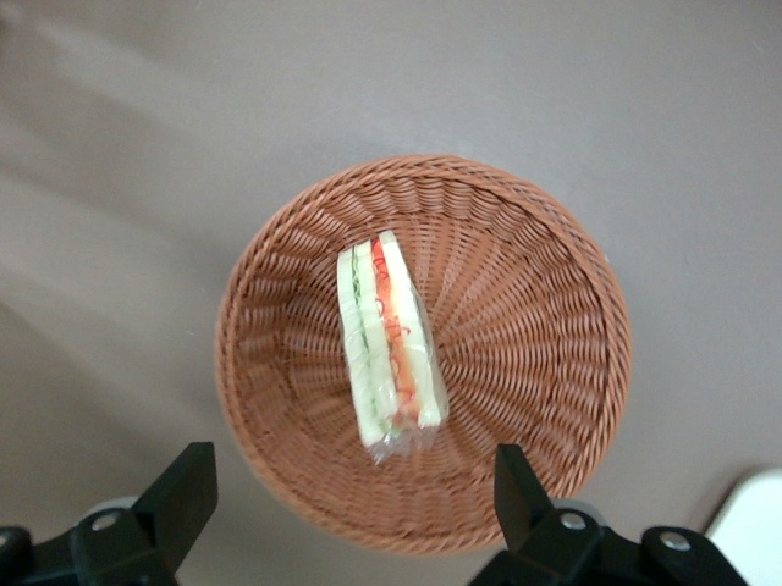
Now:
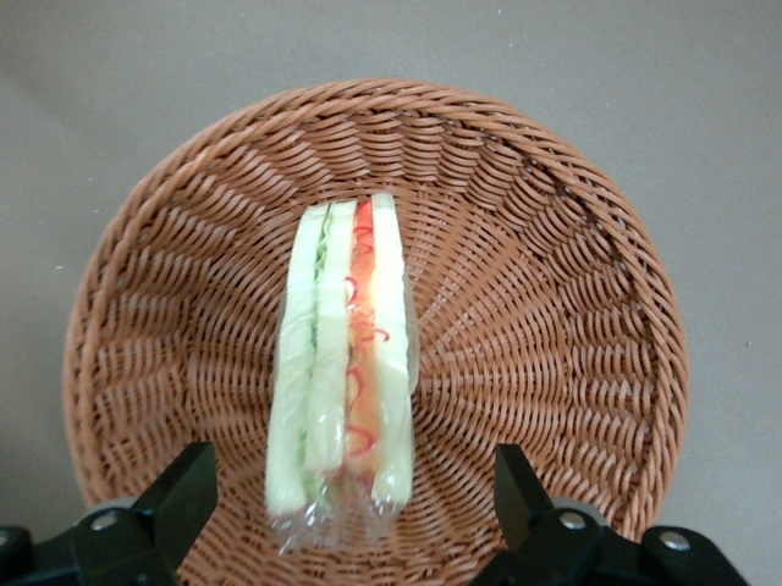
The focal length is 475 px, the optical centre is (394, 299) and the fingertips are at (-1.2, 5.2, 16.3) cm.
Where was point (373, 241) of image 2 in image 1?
[386, 268]
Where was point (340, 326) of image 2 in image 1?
[379, 332]
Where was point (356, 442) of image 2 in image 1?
[403, 397]
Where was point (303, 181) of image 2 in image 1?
[331, 236]
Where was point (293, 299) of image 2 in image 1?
[347, 321]
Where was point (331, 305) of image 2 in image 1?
[371, 320]
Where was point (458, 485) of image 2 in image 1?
[491, 412]
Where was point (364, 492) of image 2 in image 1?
[413, 423]
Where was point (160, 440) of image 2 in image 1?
[276, 402]
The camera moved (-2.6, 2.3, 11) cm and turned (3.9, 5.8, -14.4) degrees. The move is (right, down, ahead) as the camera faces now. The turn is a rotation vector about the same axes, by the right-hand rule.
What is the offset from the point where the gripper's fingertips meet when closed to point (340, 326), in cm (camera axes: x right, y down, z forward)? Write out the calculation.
In image 1: (379, 332)
Lens distortion: small
Without the rotation = (379, 332) rotated by (-3.9, -5.8, 14.4) degrees = (319, 354)
Disparity in y = 354 - 326 = 28 px
Pixels from centre = 354 - 299 = 55 px
Depth = (focal length * move down - pixels from centre * move ahead) / disparity = (475 * 2.3 - 55 * 11) / 28 = (1092.5 - 605) / 28 = 487.5 / 28 = 17.4 cm
Right of the camera = (x - centre x) * depth / focal length = (340 - 394) * 17.4 / 475 = -2.0 cm
Down from the camera = (y - centre y) * depth / focal length = (326 - 299) * 17.4 / 475 = 1.0 cm
From the fingertips = (right, down, depth) - fingertips = (-2.0, 1.0, 17.4) - (-1.2, 5.2, 16.3) = (-0.8, -4.2, 1.1) cm
Is that point where the fingertips would close? no
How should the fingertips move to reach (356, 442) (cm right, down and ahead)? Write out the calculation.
In image 1: (403, 397)
Lens distortion: small
Without the rotation = (403, 397) rotated by (-3.9, -5.8, 14.4) degrees = (326, 425)
Disparity in x = 326 - 356 = -30 px
Pixels from centre = 326 - 394 = -68 px
Depth = (focal length * move right - pixels from centre * move ahead) / disparity = (475 * (-2.6) - (-68) * 11) / (-30) = (-1235 - (-748)) / (-30) = -487 / (-30) = 16.2 cm
Right of the camera = (x - centre x) * depth / focal length = (356 - 394) * 16.2 / 475 = -1.3 cm
Down from the camera = (y - centre y) * depth / focal length = (442 - 299) * 16.2 / 475 = 4.9 cm
From the fingertips = (right, down, depth) - fingertips = (-1.3, 4.9, 16.2) - (-1.2, 5.2, 16.3) = (-0.1, -0.3, -0.1) cm
Is that point where the fingertips would close? yes
